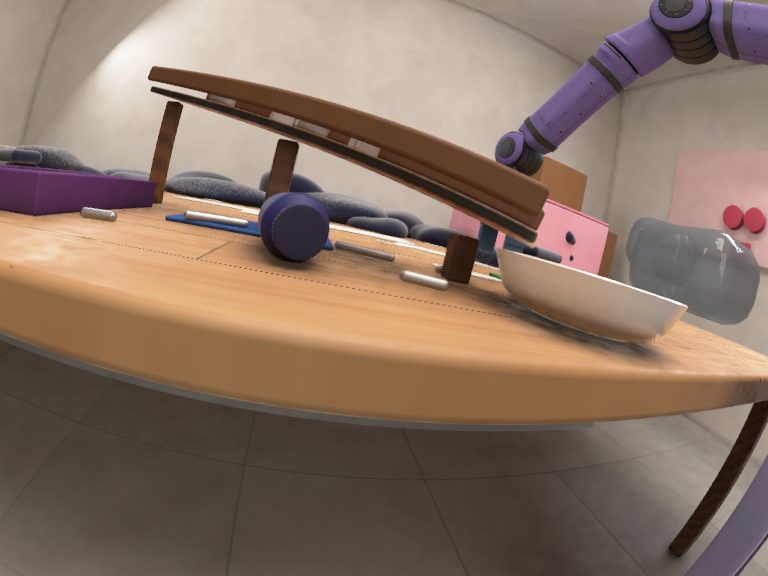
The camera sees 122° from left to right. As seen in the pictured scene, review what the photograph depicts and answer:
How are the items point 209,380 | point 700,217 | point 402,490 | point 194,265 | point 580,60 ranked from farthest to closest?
point 580,60
point 700,217
point 402,490
point 194,265
point 209,380

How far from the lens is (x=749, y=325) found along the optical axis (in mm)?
1614

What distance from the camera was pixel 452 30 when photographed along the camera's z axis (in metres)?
2.607

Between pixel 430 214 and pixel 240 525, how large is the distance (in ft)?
8.683

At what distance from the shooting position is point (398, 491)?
1.030 meters

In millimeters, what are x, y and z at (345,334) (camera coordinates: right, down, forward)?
(-20, 24, 183)

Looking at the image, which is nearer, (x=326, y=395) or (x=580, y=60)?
(x=326, y=395)

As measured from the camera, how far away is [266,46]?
2368mm

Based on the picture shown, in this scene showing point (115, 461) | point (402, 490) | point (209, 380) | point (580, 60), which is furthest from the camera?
point (580, 60)

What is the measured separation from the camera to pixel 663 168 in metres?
2.553

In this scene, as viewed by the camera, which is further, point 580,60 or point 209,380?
point 580,60

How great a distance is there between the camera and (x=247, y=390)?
0.173m

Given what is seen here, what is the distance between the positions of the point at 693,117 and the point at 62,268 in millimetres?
3917

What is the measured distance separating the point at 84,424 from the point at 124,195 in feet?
2.918

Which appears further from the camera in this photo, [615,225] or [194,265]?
[615,225]

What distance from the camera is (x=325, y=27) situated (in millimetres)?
2418

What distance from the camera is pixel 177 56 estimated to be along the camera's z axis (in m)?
2.222

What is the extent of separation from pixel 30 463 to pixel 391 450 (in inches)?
48.50

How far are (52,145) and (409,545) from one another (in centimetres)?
389.2

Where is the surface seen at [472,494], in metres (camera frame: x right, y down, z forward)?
(0.302, 0.704, 1.068)

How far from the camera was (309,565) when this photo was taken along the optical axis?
0.675 m

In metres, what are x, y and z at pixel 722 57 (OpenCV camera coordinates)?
(2.828, -1.926, 1.596)

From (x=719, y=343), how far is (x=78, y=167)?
2.546 metres
